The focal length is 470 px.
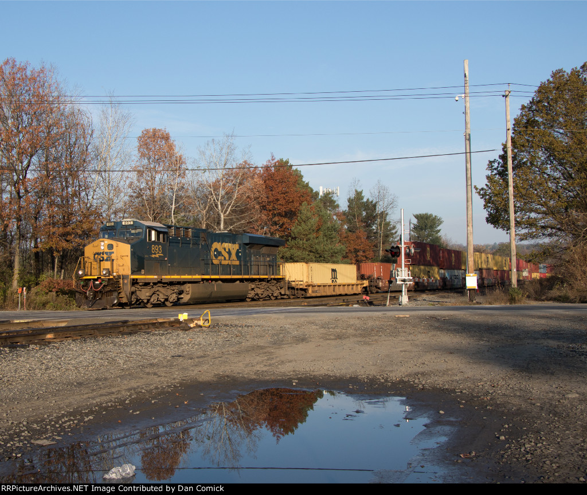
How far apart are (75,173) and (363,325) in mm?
24555

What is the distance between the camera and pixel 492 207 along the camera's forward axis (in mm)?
29125

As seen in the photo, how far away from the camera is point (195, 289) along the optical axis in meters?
23.8

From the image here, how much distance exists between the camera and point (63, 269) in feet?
104

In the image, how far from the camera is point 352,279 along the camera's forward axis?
37.6 m

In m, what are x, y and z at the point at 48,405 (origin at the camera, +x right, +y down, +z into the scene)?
(-3.15, 2.03, 6.02)

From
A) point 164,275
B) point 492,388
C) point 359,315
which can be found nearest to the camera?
point 492,388

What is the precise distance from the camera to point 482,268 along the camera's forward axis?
4562cm

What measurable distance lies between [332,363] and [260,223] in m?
40.3

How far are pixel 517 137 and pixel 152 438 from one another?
29272 millimetres

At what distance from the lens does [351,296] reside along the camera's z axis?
36.6m

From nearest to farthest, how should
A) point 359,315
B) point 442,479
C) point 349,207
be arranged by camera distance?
point 442,479, point 359,315, point 349,207

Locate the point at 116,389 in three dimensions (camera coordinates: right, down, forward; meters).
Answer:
(-2.58, 2.07, 6.81)

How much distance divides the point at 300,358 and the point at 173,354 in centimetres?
258

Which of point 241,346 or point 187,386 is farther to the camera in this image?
point 241,346

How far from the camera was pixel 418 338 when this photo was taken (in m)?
11.0

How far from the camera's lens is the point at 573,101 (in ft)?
89.5

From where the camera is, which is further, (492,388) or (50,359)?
(50,359)

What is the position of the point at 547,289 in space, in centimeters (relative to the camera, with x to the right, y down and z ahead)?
(1481, 244, 2733)

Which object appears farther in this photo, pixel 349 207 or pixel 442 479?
pixel 349 207

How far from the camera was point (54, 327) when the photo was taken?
11.7 metres

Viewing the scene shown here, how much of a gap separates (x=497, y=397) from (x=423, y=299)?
22.1 m

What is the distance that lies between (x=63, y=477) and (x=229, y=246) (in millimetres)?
23239
